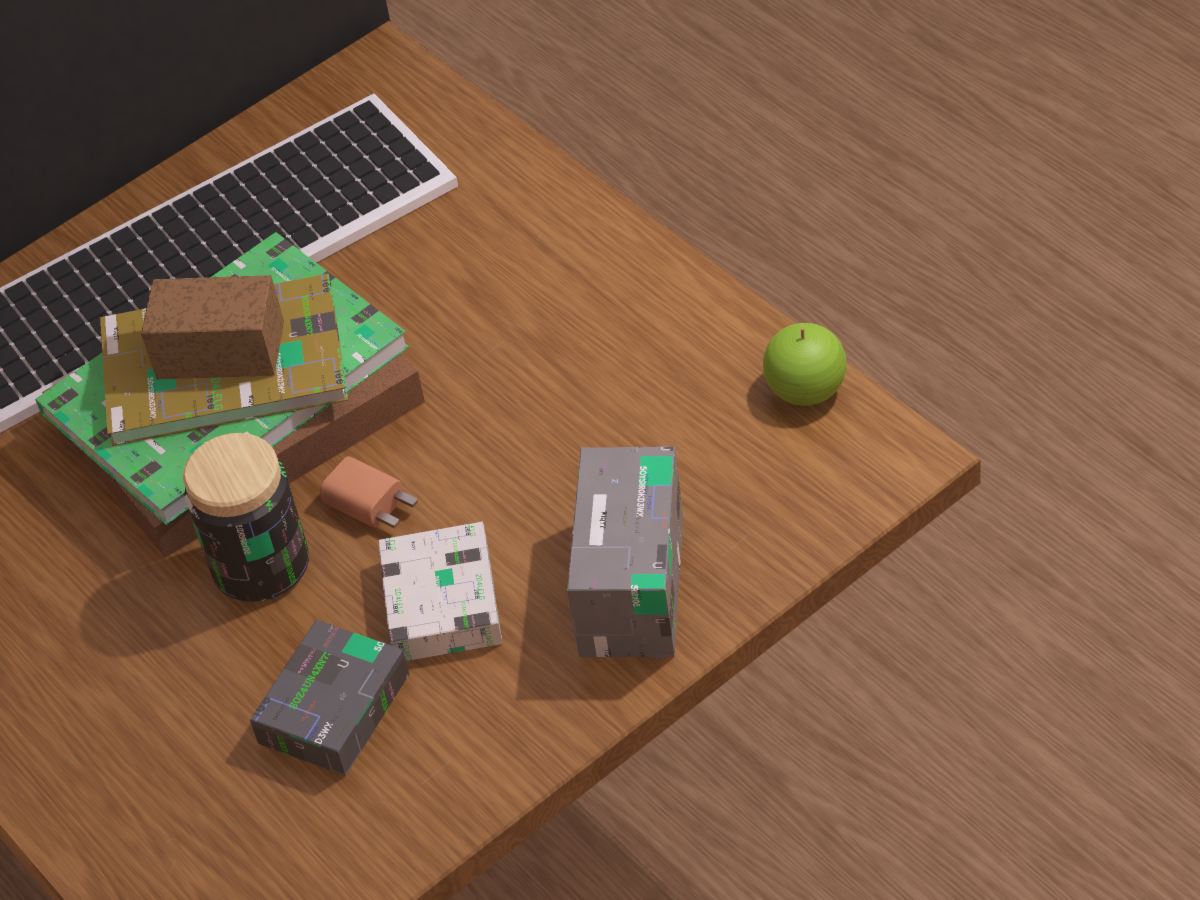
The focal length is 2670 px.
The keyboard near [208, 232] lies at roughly 2.1 m from the camera.
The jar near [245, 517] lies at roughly 1.8 m from the camera.
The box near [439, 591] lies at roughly 1.9 m from the camera.
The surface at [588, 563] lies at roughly 1.8 m from the camera.
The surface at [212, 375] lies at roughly 2.0 m from the camera.
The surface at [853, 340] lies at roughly 2.8 m from the camera.
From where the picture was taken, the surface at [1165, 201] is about 2.9 m away.
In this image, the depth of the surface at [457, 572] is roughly 1.9 m.
